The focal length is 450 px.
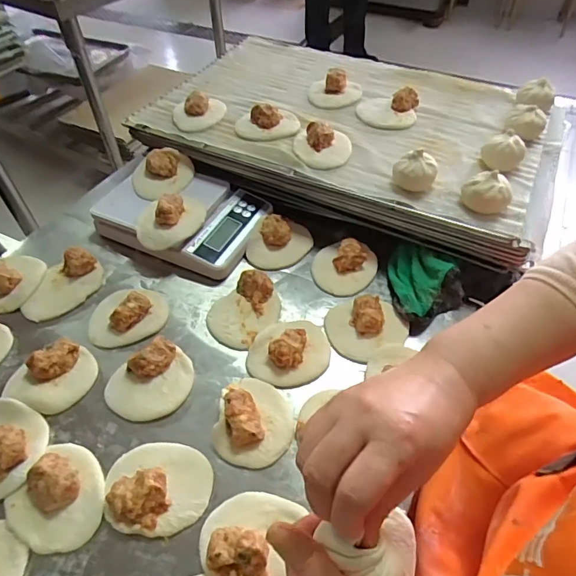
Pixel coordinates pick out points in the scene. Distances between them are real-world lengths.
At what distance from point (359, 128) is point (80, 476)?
0.591 meters

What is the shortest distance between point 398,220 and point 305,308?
169 mm

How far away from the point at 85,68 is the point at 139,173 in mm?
1105

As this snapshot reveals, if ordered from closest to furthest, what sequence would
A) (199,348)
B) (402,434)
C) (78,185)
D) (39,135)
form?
(402,434) < (199,348) < (39,135) < (78,185)

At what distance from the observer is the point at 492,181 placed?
543 mm

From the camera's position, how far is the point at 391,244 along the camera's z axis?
636mm

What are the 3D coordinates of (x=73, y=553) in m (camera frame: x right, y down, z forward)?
(-0.184, 0.227, 0.389)

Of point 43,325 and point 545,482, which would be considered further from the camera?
point 43,325

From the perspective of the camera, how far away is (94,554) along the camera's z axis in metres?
0.389

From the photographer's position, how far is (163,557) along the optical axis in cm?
38.7

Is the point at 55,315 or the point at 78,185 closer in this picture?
the point at 55,315

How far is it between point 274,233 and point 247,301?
4.48 inches

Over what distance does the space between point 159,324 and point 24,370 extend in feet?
0.489

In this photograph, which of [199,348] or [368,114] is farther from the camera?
[368,114]

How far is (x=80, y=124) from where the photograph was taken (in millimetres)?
1875

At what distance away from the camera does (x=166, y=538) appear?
1.293 ft

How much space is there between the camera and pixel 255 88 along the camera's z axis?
790 mm

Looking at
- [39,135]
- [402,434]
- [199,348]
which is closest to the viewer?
[402,434]

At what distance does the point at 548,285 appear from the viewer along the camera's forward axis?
0.332 m

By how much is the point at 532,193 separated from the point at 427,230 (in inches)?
5.78

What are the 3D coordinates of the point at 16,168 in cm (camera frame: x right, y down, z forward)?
(-124.8, -55.2, 208.9)

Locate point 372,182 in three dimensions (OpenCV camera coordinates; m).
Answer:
(0.115, -0.143, 0.605)

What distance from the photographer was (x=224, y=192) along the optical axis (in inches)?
26.22
